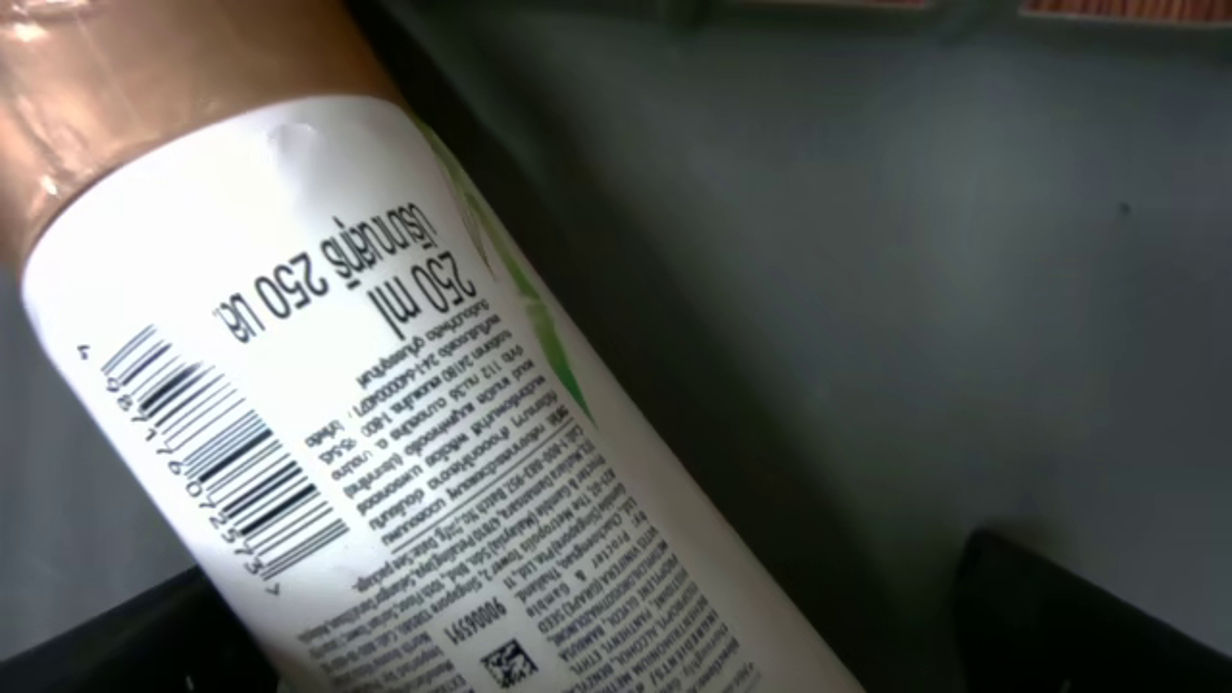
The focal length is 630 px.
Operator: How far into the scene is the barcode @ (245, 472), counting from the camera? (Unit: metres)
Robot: Seen from the camera, the barcode @ (245, 472) lies at a depth of 0.062 metres.
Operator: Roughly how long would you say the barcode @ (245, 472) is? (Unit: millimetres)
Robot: At full length, the barcode @ (245, 472) measures close to 28 millimetres.
